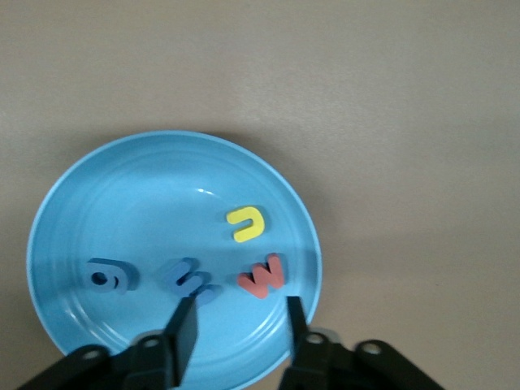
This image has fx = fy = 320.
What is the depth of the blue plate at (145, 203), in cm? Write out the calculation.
Real span ≈ 19.3 cm
Edges: (37, 214), (318, 298)
Span in the image = sqrt((318 - 37)^2 + (298 - 214)^2) = 293 px
Distance from the camera = focal length * real span / span in the image = 320 * 19.3 / 293 = 21.1 cm
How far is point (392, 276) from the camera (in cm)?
24.8
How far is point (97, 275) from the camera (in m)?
0.229
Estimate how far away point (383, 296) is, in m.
0.251
